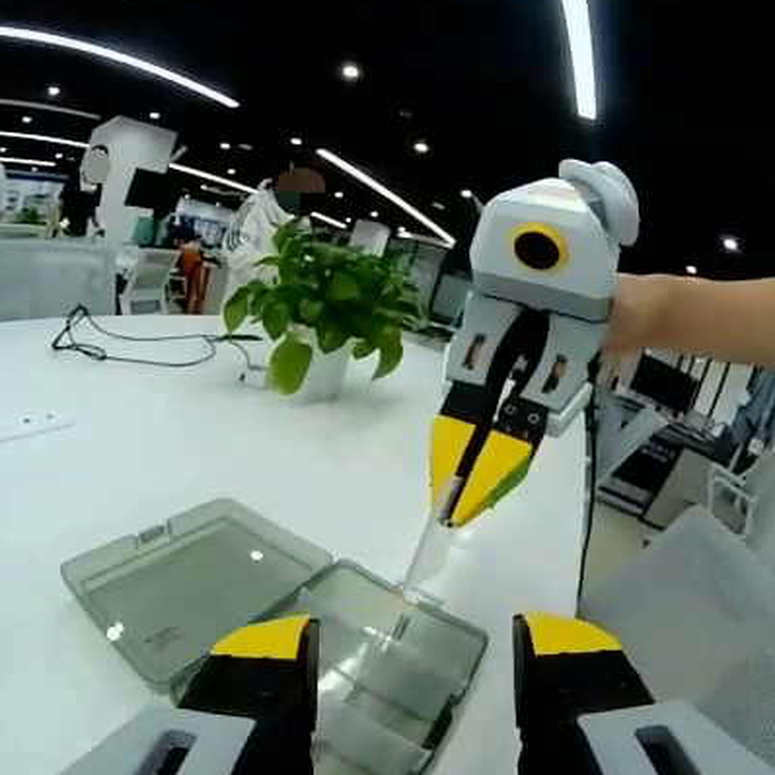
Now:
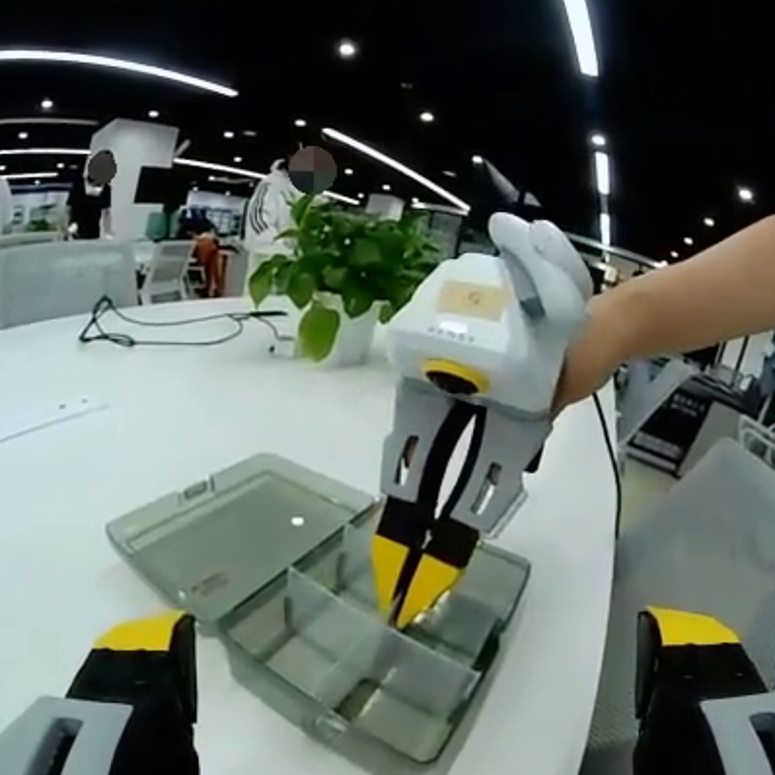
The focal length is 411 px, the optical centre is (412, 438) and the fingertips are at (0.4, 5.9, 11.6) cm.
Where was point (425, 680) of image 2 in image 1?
[377, 746]
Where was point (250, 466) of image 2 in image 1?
[209, 511]
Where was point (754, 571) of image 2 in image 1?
[717, 648]
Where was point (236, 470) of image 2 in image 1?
[195, 514]
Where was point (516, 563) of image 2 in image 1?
[474, 634]
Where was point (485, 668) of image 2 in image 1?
[436, 745]
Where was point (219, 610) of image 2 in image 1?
[172, 668]
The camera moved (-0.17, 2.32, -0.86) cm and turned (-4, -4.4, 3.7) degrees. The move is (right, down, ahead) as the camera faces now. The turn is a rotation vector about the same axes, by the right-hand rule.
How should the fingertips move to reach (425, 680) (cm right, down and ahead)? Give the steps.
Match in image 1: (377, 746)
Lens distortion: too large to triangulate
Estimated depth ≈ 17.9 cm
Right of the camera ≈ 0.7 cm
Down from the camera ≈ 12.0 cm
Offset = (right, down, depth) − fingertips = (0.7, 12.0, 17.9) − (0.4, 5.9, 11.6) = (0.3, 6.1, 6.3) cm
Would closing now pinch that exact spot? no
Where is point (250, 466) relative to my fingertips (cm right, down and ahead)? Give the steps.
Match in image 1: (209, 511)
Lens distortion: too large to triangulate
Estimated depth ≈ 31.8 cm
Right of the camera ≈ -13.3 cm
Down from the camera ≈ 2.3 cm
Offset = (right, down, depth) − fingertips = (-13.3, 2.3, 31.8) − (0.4, 5.9, 11.6) = (-13.7, -3.6, 20.2) cm
Would closing now pinch that exact spot? no
